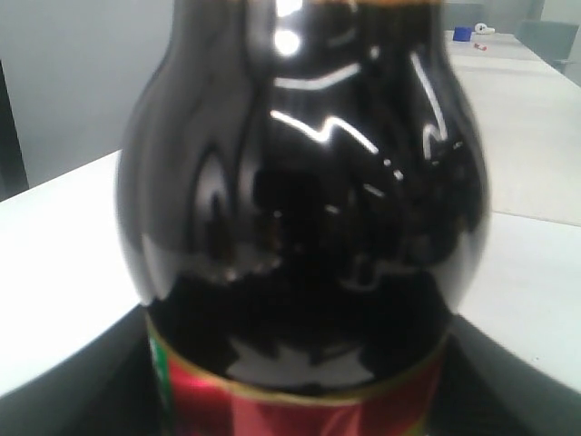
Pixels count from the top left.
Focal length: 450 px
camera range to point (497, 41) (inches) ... 82
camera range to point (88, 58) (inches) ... 37
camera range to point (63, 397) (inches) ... 3
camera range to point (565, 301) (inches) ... 12
